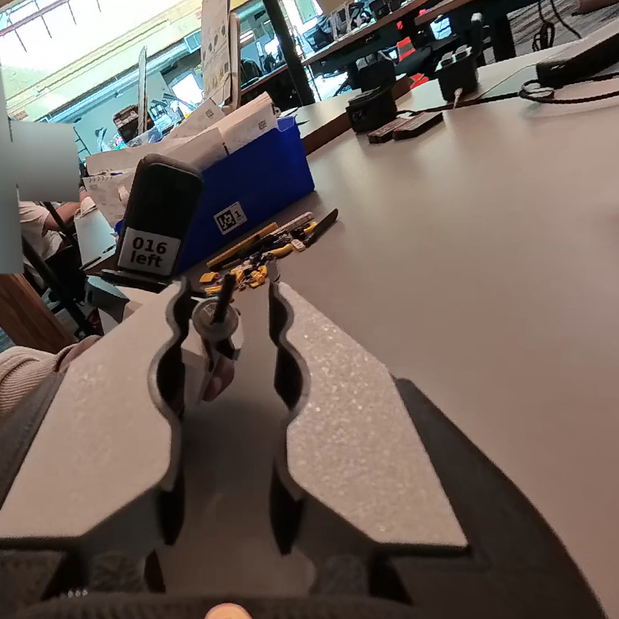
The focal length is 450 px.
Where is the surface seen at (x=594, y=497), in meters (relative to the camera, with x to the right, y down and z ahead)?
(0.097, 0.067, 0.176)

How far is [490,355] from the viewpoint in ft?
0.831

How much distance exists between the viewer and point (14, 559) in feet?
0.175

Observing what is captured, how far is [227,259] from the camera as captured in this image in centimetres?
54.6

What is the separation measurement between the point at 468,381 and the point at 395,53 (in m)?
4.217

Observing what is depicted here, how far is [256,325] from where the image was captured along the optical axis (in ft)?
1.268

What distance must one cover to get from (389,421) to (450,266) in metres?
0.275

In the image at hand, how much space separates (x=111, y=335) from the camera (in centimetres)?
9.9

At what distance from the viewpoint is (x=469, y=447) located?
3.27 inches

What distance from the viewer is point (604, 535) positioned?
0.541 feet

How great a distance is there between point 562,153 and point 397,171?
7.23 inches

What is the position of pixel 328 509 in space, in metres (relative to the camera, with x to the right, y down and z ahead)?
(0.002, 0.030, 0.068)

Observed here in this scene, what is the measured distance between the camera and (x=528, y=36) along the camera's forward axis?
4153 millimetres

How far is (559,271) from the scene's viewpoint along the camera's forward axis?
0.958ft

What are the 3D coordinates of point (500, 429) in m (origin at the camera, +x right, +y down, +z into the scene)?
(0.080, 0.054, 0.213)
